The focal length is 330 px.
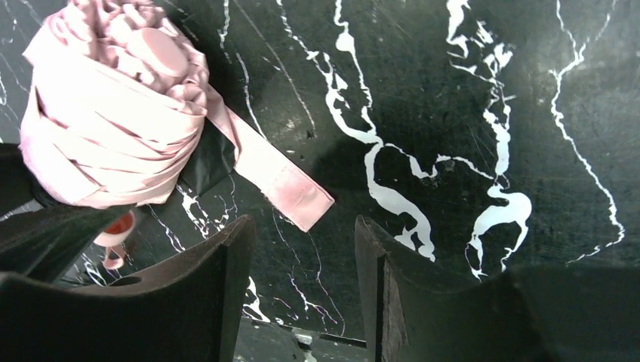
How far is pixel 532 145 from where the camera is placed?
4.51 inches

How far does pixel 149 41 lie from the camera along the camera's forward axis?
122mm

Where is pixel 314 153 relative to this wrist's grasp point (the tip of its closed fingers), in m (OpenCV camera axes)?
(0.005, -0.032, 0.006)

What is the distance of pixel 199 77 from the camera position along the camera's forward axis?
132 mm

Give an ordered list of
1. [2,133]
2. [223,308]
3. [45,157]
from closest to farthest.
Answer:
[223,308] → [45,157] → [2,133]

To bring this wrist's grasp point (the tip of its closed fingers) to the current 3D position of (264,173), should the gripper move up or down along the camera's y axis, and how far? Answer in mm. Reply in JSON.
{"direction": "up", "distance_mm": 23}

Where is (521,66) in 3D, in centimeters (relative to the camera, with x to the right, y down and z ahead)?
(6.5, -3.8, 10.5)

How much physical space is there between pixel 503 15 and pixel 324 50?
2.46 inches

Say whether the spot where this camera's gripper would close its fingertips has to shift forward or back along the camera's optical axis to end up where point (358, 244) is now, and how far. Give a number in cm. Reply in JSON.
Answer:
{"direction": "back", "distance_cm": 1.8}

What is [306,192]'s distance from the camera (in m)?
0.167

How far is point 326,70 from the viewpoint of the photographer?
133 mm

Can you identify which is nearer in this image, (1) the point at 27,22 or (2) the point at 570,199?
(2) the point at 570,199

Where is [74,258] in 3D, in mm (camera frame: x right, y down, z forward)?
(-143, 43, 188)

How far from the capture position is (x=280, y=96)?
0.148 meters

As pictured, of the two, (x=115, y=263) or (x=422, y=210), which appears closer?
(x=422, y=210)

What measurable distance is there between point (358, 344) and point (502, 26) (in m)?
0.195

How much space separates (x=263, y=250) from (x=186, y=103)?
109mm

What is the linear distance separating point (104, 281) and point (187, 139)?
0.997 ft

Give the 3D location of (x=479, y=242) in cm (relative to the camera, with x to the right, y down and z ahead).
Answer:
(6.9, 2.5, 14.1)

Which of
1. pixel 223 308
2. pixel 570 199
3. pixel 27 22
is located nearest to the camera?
pixel 223 308

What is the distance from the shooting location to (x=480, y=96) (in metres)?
0.114

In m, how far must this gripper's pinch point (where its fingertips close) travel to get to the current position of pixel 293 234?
0.041

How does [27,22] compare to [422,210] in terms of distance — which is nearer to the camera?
[422,210]

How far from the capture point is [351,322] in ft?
0.675

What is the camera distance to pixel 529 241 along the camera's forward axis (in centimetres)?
13.2

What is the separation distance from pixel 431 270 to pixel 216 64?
0.130 meters

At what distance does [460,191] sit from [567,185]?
36 mm
